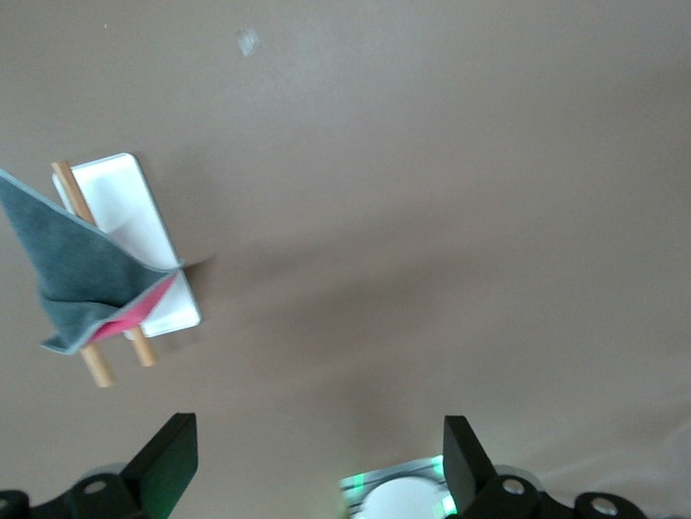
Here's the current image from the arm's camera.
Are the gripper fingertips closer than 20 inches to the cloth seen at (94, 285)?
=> Yes
